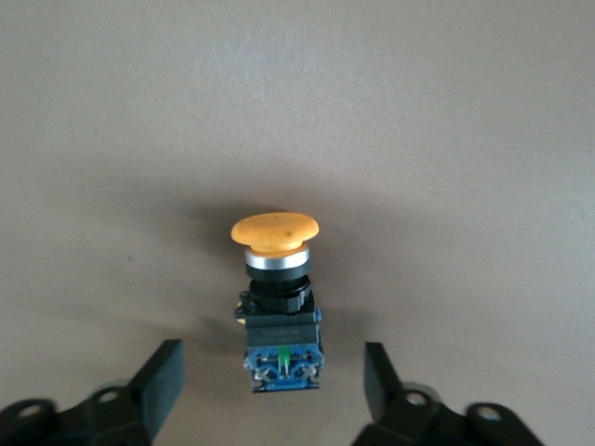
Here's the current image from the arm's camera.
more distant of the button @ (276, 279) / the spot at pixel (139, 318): the spot at pixel (139, 318)
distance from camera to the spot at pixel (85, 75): 6.4 inches
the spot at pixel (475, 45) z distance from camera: 6.6 inches
